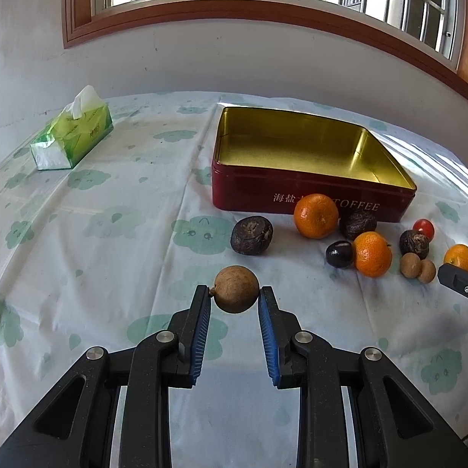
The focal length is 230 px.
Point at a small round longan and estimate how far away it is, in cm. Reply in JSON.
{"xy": [237, 289], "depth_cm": 11.2}
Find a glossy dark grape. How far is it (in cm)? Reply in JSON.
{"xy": [339, 254], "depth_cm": 17.8}
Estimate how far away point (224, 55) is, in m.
0.539
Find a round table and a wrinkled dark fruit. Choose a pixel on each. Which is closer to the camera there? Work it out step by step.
Round table: pixel (88, 218), depth ≈ 21.6 cm
Wrinkled dark fruit: pixel (252, 235), depth ≈ 18.5 cm
Comparison: 18.5 < 21.6
Closer to the camera: wrinkled dark fruit
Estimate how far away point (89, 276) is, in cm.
17.1
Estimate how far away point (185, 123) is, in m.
0.379
